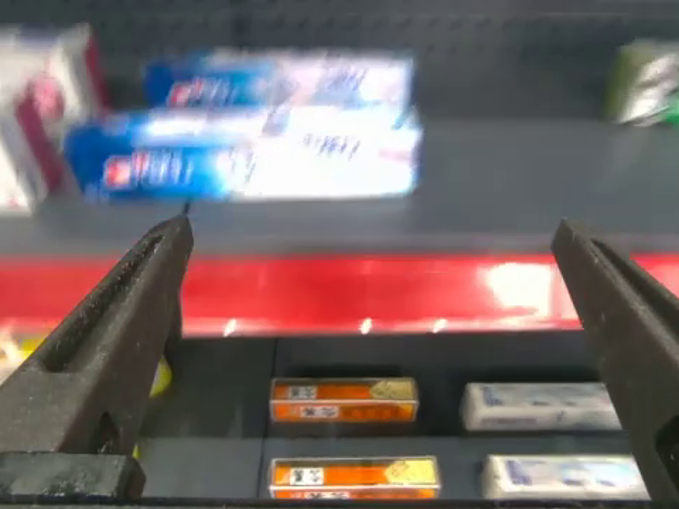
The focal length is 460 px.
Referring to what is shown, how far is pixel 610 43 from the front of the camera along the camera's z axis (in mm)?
445

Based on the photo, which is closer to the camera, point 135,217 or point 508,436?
point 135,217

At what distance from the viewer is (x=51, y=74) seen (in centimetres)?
28.5

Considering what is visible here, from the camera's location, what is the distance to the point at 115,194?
0.243 meters

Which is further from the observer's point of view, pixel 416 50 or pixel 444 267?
pixel 416 50

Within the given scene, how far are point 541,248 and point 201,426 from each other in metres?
0.463

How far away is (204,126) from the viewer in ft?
0.779

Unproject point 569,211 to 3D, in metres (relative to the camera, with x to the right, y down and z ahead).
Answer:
(0.127, -0.024, 0.257)

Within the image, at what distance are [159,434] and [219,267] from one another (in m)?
0.409

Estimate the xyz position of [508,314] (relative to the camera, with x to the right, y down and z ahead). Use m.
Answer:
(0.089, 0.032, 0.243)

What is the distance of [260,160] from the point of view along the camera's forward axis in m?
0.239

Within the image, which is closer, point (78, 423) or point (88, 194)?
point (78, 423)

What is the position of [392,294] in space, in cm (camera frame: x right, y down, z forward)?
(2.7, 2.0, 23.4)

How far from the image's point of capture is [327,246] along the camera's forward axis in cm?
22.3

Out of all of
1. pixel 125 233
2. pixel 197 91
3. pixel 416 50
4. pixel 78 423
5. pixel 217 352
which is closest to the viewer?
pixel 78 423

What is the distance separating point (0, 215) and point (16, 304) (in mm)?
47

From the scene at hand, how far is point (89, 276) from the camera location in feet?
0.721

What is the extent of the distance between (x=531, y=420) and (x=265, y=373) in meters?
0.329

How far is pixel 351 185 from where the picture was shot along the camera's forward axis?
0.830ft

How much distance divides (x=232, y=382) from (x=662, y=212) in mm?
492

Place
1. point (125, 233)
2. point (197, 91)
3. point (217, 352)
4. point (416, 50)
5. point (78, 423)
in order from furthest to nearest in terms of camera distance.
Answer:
point (217, 352)
point (416, 50)
point (197, 91)
point (125, 233)
point (78, 423)

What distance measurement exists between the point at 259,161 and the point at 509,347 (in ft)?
1.691

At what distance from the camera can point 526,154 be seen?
30.6 centimetres
